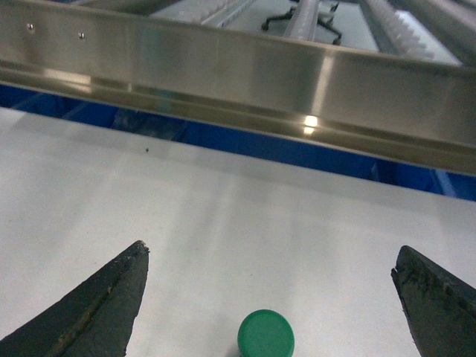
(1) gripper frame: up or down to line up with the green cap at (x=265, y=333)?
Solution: Down.
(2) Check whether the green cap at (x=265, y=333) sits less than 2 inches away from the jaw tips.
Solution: No.
